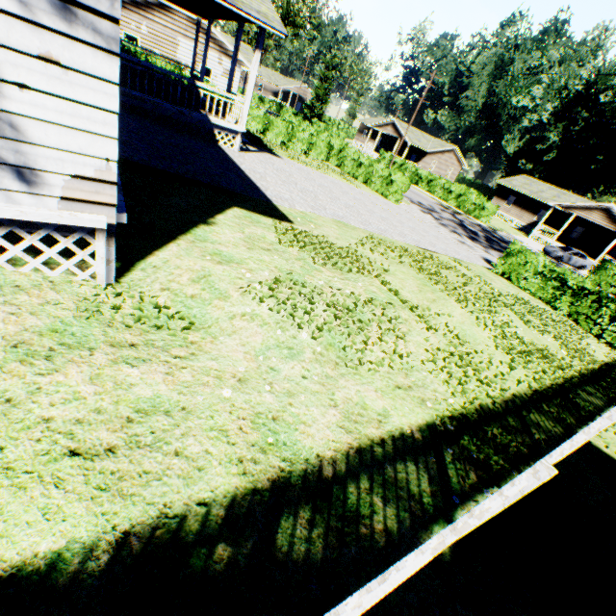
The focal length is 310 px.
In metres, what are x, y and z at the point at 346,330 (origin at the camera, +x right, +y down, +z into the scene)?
(0.62, 0.37, 5.05)

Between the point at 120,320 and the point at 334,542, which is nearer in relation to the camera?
the point at 334,542

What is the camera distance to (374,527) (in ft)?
9.30

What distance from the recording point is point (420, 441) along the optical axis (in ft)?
13.0

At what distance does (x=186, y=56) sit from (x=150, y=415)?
28.8 m

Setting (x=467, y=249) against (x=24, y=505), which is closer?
(x=24, y=505)

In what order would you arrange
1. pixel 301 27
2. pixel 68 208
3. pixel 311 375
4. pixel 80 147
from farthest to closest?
1. pixel 301 27
2. pixel 311 375
3. pixel 68 208
4. pixel 80 147

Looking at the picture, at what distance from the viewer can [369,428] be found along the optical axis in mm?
3832

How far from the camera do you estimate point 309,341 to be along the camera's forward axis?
453 cm

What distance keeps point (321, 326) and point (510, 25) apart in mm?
106861

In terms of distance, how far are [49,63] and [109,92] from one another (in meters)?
0.43

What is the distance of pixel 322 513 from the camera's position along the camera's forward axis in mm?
2744

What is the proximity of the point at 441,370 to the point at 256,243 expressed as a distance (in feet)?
13.9

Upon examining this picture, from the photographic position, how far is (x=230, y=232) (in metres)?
6.13

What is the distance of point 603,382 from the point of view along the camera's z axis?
8.77 m

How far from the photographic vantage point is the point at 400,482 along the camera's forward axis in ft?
11.0

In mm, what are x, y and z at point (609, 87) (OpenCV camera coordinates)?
(44025, -32229, 44938)

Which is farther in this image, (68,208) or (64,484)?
(68,208)

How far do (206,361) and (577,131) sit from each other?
68324 mm

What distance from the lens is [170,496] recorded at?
2398 mm

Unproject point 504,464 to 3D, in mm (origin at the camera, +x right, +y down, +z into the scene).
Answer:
(2629, 2089, 4113)

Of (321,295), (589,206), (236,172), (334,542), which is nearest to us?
(334,542)

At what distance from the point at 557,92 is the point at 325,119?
132 feet
